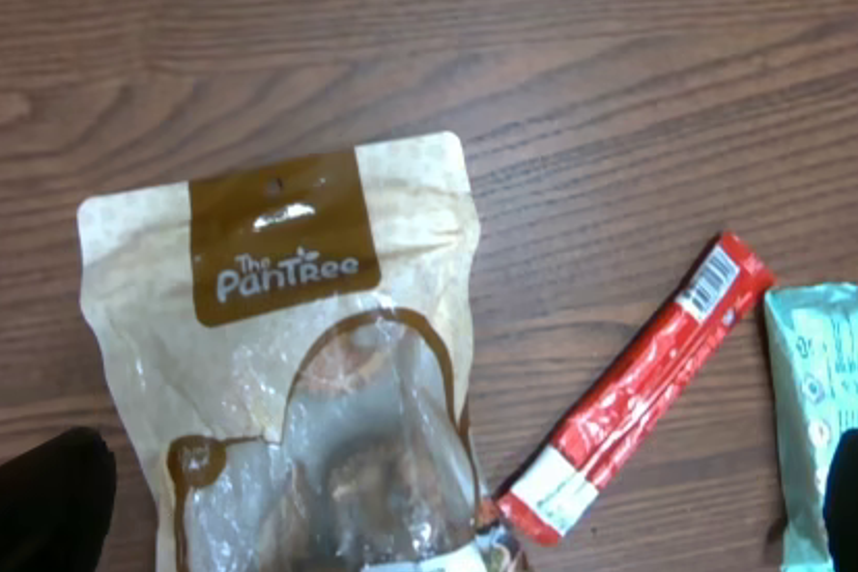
Input: If the image's left-right axis were reversed, which side of the red stick sachet at (612, 417) would the teal pack be on: left or right?
Output: Left.
Input: After a quarter turn clockwise of the image, which of the teal pack or the red stick sachet at (612, 417) lies closer to the left edge?
Output: The red stick sachet.
Input: For the red stick sachet at (612, 417) to have a smaller x coordinate than the teal pack, which way must the x-axis increase across the image: left or right?
Output: Right.
Input: If the picture were mirrored top-to-bottom, would the red stick sachet at (612, 417) then sit nearer the bottom edge than the teal pack?
Output: No.
